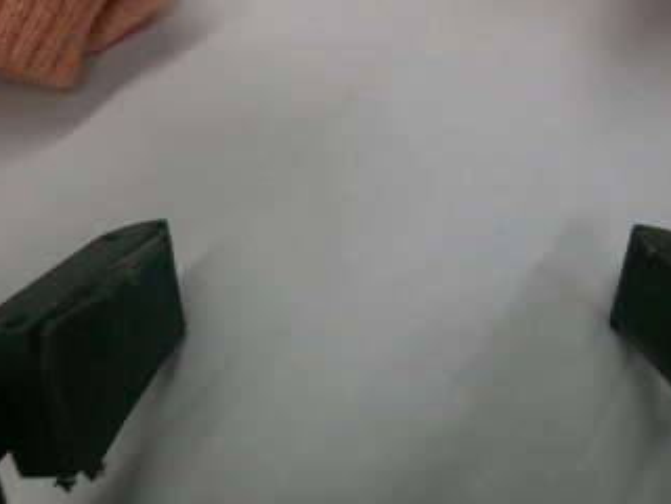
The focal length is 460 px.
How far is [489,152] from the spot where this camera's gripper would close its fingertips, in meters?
0.035

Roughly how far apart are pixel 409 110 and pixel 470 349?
6.4 centimetres

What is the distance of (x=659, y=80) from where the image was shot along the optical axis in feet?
0.398

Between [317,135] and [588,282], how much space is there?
0.240 feet

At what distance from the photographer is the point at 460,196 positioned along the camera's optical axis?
108mm

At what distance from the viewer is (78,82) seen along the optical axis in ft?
0.407

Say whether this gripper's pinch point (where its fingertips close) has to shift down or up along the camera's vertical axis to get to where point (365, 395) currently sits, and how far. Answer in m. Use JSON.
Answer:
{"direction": "down", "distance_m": 0.027}

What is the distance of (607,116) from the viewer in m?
0.117

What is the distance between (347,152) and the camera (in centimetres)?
11.4

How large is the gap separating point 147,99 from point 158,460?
87mm

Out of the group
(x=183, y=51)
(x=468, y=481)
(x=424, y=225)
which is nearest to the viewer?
(x=468, y=481)

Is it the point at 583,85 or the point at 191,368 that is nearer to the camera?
the point at 191,368

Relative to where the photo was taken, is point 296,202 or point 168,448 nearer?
point 168,448

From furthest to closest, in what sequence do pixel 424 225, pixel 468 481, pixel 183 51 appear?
pixel 183 51 > pixel 424 225 > pixel 468 481

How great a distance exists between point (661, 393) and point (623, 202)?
1.78 inches

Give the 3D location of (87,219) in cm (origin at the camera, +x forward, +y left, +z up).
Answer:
(10.7, 5.6, 0.7)

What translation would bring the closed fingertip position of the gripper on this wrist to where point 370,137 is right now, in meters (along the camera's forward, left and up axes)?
(0.005, 0.009, 0.031)

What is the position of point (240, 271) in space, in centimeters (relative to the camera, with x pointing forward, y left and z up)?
(10.1, 2.1, -0.4)

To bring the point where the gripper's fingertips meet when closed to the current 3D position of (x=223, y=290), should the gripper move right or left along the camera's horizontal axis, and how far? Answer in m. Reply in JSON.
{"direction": "left", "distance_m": 0.042}

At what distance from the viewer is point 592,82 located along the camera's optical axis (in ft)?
0.398

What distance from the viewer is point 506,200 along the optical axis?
0.107 meters

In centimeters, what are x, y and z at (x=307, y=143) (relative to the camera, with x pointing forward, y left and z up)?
(11.5, 0.7, 2.7)

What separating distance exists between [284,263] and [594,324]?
69 millimetres

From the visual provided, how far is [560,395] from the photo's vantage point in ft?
0.292

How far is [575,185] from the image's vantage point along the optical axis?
108 mm

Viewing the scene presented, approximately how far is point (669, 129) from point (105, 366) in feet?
0.460

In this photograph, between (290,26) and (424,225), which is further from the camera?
(290,26)
